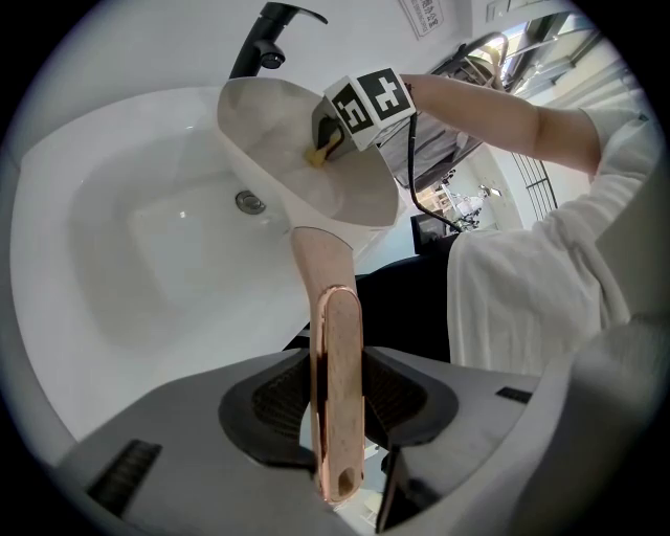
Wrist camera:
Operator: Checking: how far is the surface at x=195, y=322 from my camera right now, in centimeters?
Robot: Looks like 17.7 cm.
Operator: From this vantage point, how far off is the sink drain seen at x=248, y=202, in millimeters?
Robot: 277 mm from the camera.
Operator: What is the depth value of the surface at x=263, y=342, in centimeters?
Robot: About 22.1 cm.
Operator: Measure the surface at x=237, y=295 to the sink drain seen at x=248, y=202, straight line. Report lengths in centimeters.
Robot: I get 18.5 cm.
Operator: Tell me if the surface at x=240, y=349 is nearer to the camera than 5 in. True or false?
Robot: false
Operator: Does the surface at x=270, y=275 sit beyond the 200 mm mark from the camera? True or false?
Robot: true
